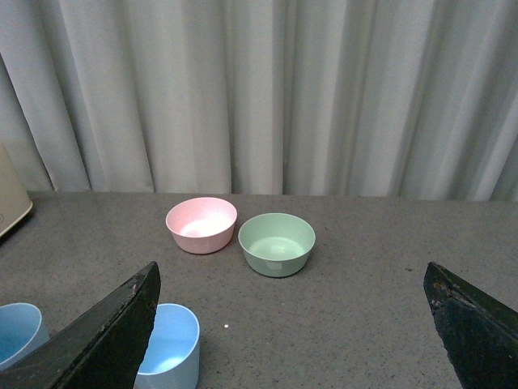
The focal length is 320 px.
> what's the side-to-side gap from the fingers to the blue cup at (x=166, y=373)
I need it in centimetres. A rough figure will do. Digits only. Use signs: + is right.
-9
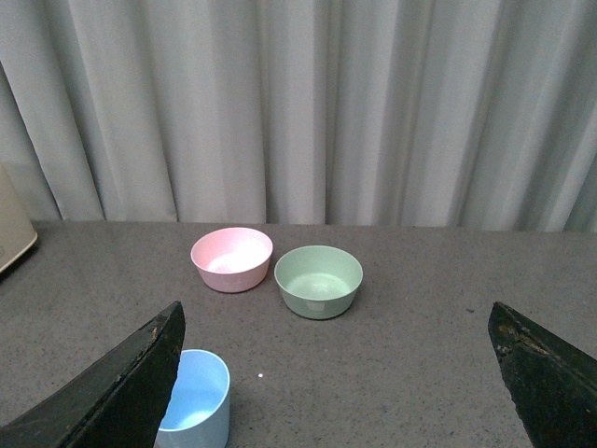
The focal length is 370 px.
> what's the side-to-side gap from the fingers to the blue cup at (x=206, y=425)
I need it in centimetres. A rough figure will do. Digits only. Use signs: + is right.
-8
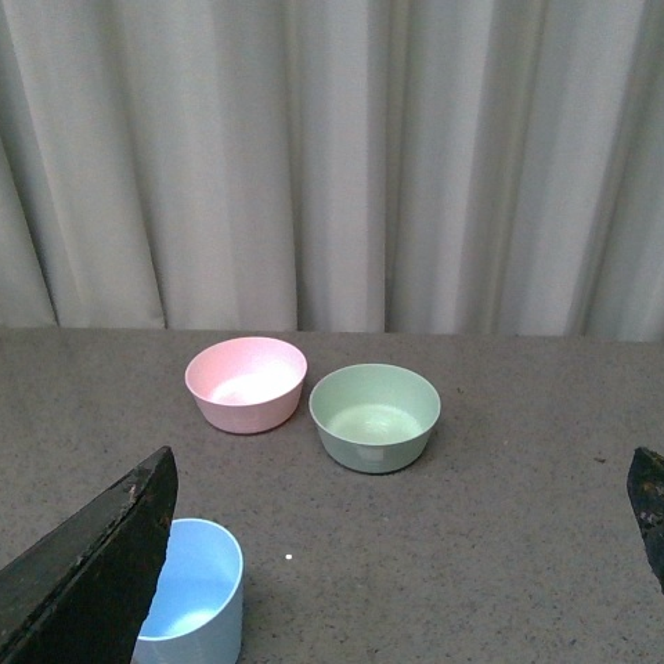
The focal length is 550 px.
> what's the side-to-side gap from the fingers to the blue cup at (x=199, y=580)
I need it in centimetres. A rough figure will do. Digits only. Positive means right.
-11
